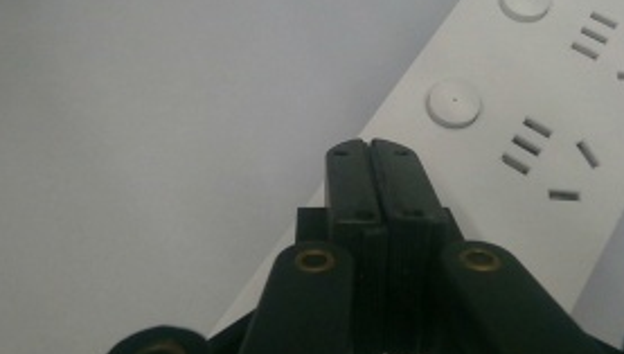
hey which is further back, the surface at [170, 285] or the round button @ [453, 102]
surface at [170, 285]
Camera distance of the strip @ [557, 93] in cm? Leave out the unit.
13.5
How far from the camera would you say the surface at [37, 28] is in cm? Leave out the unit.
19.2
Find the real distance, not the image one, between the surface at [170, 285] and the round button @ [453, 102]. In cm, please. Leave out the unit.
10.2
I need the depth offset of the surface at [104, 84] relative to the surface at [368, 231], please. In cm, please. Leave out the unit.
10.9
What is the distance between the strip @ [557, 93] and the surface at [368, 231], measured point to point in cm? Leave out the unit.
9.1
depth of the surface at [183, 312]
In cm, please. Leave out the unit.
15.3
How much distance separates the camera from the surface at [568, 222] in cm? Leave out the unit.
12.3
